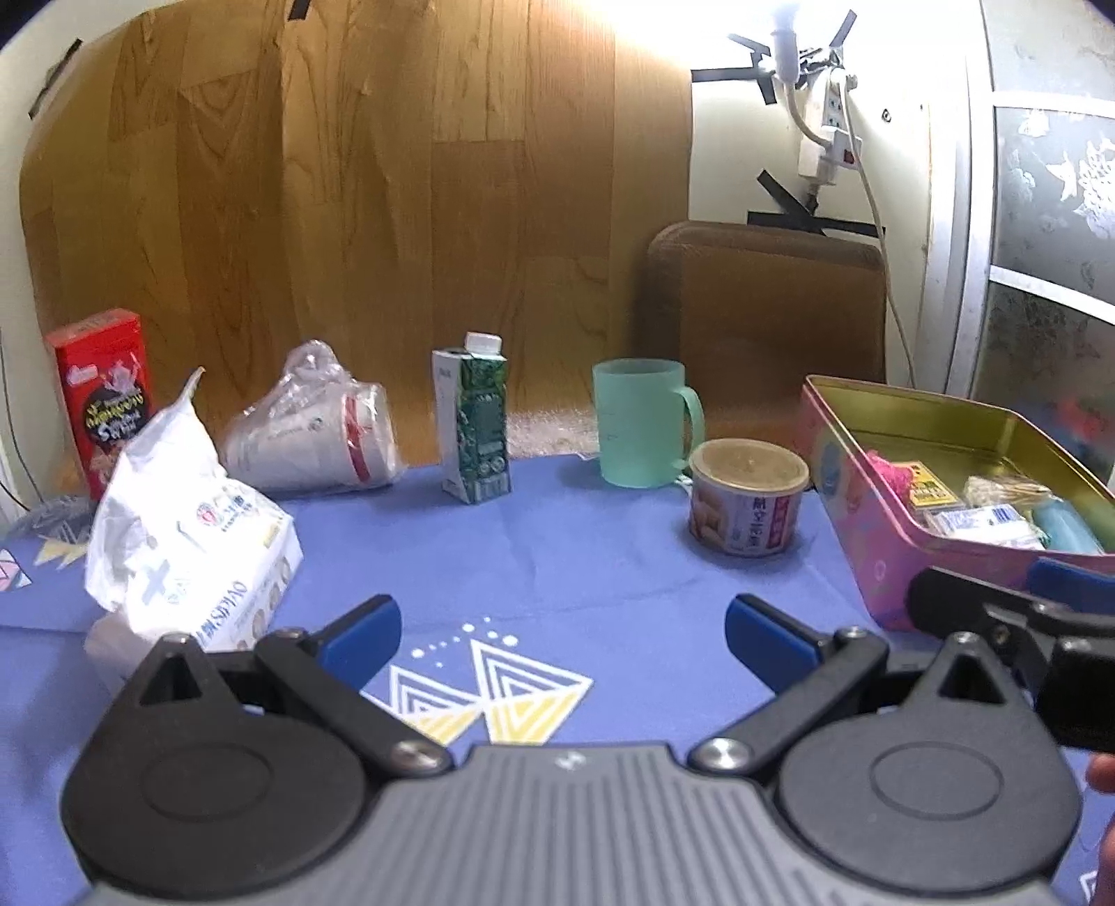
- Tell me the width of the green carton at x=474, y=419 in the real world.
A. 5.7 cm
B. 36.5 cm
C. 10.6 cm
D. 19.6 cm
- A
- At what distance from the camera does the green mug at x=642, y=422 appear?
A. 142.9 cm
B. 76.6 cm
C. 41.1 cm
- C
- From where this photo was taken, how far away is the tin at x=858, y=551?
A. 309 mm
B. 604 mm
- A
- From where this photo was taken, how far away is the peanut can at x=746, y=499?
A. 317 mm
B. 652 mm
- A
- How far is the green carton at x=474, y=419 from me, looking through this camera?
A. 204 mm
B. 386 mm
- B
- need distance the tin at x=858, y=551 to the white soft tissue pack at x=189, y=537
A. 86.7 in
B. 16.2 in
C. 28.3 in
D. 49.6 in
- B
